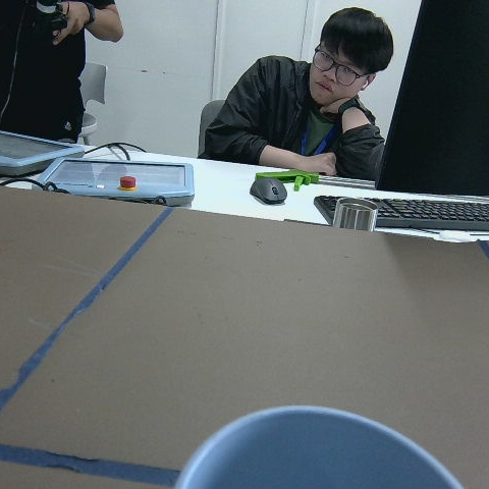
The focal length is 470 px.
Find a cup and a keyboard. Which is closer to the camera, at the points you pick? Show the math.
Cup: pixel (352, 213), depth ≈ 63.5 cm
Keyboard: pixel (398, 213), depth ≈ 96.1 cm
Compare the depths: 63.5 < 96.1
Closer: cup
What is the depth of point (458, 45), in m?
0.591
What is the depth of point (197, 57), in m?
2.330
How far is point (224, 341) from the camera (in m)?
0.362
